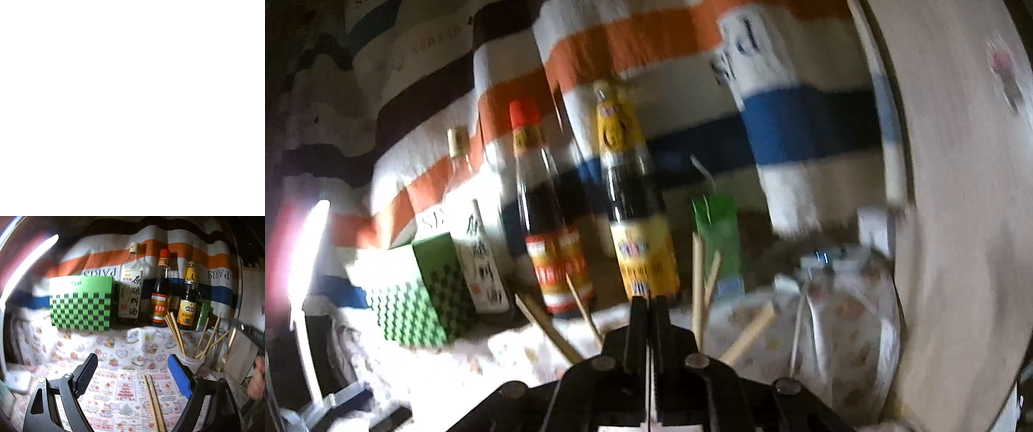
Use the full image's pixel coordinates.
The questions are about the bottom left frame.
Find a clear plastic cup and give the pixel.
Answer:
[193,362]

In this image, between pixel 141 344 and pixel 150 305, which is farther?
pixel 150 305

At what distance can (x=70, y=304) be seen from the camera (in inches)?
8.25

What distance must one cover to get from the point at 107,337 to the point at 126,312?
8.8 cm

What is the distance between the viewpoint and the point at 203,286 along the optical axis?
0.32 m

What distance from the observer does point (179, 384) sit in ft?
0.25

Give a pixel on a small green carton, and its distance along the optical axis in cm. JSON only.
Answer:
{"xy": [203, 317], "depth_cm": 30.7}

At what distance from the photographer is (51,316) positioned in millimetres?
212

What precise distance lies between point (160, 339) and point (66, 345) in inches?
11.45

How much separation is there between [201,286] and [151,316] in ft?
0.84

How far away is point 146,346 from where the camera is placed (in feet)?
0.97

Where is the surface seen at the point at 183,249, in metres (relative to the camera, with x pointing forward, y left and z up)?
(0.240, -0.175, 0.262)

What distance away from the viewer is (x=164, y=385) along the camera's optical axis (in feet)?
0.85

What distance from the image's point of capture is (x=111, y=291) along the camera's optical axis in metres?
0.21

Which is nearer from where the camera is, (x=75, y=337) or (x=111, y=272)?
(x=75, y=337)

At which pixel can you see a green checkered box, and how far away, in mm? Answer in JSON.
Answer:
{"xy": [81, 302], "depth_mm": 212}

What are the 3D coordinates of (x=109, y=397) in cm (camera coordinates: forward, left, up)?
(20.5, 5.5, -17.5)

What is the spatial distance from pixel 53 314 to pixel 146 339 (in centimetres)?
27.1

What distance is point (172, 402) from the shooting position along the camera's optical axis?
19.5 centimetres

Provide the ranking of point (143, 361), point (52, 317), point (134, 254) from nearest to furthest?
point (52, 317) < point (134, 254) < point (143, 361)
